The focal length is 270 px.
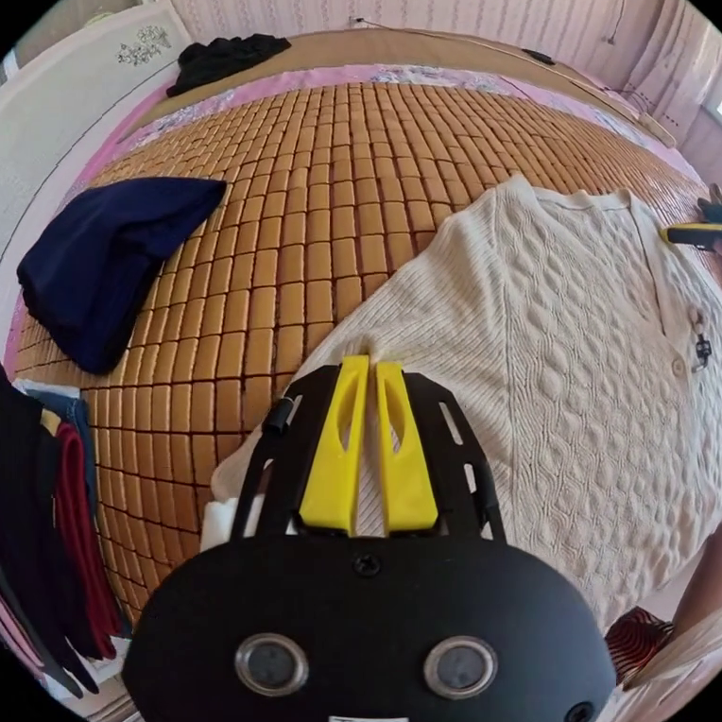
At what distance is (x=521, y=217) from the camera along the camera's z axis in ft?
0.738

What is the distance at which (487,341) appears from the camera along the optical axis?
0.186 m

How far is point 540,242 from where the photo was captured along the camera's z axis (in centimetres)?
21.6

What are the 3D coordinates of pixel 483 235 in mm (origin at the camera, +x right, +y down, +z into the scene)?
(113, -117, 217)

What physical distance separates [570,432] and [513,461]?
5.7 cm

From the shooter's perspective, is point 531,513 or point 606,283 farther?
point 606,283

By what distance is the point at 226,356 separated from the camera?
0.681 ft

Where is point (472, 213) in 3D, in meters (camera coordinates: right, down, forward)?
(0.109, -0.147, 0.226)

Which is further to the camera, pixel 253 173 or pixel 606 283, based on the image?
pixel 253 173

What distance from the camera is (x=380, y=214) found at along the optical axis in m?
0.238

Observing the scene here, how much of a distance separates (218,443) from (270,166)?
323mm

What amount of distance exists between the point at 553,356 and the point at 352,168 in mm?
289

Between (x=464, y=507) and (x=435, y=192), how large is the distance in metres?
0.291

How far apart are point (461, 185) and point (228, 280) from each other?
270 mm

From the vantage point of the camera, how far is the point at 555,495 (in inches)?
5.99

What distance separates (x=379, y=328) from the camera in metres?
0.201

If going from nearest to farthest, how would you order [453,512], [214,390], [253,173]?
[453,512]
[214,390]
[253,173]

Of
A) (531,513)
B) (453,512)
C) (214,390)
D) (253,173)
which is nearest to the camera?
(453,512)

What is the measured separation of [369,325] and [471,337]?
78 mm

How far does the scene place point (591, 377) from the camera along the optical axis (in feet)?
0.568

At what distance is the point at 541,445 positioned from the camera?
0.163 m

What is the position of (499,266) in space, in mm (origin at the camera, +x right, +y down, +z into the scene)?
(122, -84, 207)
